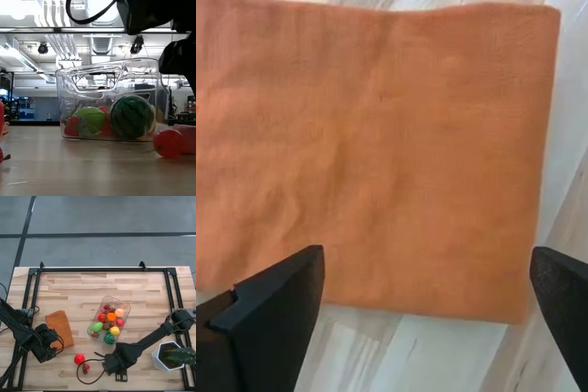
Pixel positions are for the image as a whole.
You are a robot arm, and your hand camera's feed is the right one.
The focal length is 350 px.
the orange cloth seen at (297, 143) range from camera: 0.146 m
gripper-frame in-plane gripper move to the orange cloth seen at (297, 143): Left: 0.052 m, up: 0.027 m
